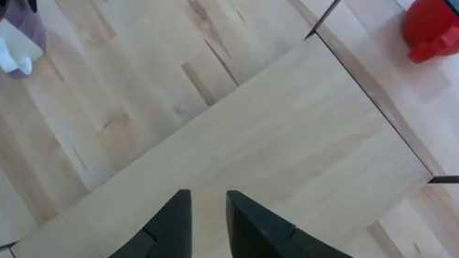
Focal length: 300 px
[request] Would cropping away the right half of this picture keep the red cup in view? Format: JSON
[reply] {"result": "no"}
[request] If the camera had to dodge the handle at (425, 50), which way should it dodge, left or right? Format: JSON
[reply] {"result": "left"}
